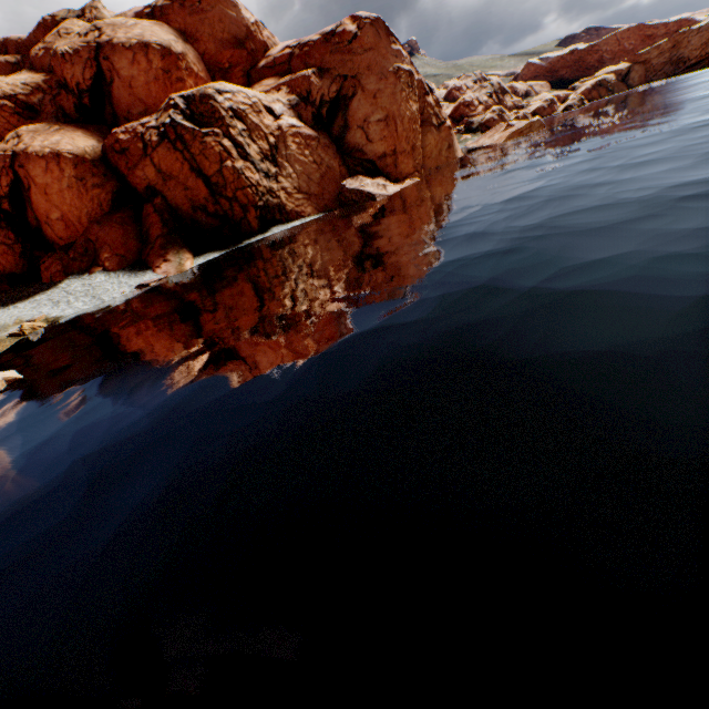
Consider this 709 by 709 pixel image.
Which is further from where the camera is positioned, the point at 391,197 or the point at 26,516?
the point at 391,197

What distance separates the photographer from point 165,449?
35.2 feet

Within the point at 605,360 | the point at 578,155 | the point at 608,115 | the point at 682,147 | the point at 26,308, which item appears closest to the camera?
the point at 605,360

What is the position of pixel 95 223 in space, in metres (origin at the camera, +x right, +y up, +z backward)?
(-28.78, 14.60, -39.44)

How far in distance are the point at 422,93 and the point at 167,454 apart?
55682 millimetres

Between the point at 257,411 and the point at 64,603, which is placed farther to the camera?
the point at 257,411

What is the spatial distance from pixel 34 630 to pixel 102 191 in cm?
4595

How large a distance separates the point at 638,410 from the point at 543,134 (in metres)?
58.4

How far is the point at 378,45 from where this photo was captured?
146ft

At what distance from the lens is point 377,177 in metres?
44.4

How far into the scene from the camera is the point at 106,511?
30.0 ft

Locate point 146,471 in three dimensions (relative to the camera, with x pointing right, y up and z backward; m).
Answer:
(-5.90, -3.32, -10.07)

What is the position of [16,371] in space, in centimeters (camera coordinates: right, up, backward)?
(-2082, -106, -2181)

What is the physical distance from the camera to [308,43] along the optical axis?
45.8 metres

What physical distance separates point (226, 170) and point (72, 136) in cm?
1785

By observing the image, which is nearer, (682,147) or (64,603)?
(64,603)

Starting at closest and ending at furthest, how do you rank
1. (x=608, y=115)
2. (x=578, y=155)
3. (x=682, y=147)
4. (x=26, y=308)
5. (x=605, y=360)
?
(x=605, y=360) → (x=682, y=147) → (x=578, y=155) → (x=26, y=308) → (x=608, y=115)

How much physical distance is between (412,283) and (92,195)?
4157cm

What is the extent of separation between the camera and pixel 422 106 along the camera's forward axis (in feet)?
158

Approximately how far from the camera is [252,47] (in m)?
48.5

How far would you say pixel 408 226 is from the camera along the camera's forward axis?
86.0 feet

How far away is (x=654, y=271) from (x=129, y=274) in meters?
41.8

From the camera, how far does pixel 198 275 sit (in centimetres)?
3194
